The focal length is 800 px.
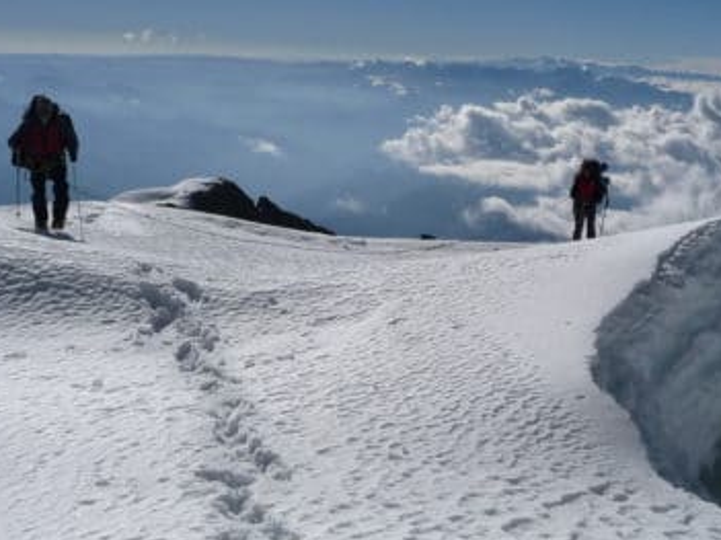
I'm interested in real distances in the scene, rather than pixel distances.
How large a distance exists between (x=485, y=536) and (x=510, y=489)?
3.37 feet

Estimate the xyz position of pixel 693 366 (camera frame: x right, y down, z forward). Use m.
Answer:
(4.83, 1.41, 11.23)

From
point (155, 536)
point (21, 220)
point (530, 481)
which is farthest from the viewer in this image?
point (21, 220)

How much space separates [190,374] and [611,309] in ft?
19.2

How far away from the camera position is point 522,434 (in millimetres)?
8403

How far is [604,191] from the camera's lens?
2326 centimetres

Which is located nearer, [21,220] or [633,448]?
[633,448]

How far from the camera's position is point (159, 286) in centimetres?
1415

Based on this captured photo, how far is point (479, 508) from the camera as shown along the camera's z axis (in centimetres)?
701

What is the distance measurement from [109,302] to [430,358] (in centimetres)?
582

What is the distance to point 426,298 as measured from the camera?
507 inches

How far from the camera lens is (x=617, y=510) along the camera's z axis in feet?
23.2

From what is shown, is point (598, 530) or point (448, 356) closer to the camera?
point (598, 530)

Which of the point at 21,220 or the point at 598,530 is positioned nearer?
the point at 598,530

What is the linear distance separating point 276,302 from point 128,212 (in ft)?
40.3

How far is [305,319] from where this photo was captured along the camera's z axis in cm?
1319

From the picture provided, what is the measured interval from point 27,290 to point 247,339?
378 cm

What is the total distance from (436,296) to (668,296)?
362 cm

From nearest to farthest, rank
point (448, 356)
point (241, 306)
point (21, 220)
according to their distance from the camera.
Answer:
point (448, 356)
point (241, 306)
point (21, 220)

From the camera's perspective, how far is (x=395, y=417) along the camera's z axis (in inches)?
350

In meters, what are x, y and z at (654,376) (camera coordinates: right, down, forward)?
(3.96, 1.44, 10.47)

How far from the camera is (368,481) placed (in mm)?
7486

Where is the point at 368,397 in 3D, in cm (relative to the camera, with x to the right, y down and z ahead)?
(11, 149, 946)
